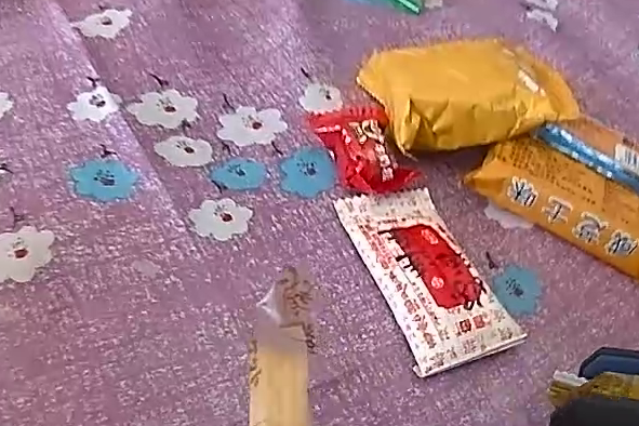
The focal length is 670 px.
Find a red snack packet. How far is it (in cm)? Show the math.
Position in the image: (353, 133)
Endpoints: (341, 108), (389, 193)
Apparent size = √((389 − 341)² + (193 − 108)²) = 98 px
Physical size ≈ 3.7 cm
Depth = focal length × physical size ÷ apparent size = 670 × 3.7 ÷ 98 = 25.3 cm
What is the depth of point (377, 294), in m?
0.218
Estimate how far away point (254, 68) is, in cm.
28.2
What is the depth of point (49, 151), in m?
0.235
